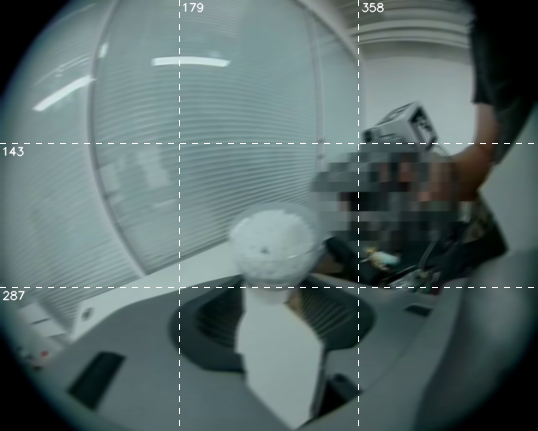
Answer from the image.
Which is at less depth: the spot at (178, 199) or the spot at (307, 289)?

the spot at (307, 289)

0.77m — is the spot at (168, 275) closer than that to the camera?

yep

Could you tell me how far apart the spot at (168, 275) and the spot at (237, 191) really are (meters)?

0.431m

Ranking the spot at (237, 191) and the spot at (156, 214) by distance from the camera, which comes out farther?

the spot at (237, 191)

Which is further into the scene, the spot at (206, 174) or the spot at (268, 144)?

the spot at (268, 144)

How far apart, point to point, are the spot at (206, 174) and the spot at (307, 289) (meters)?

0.465m

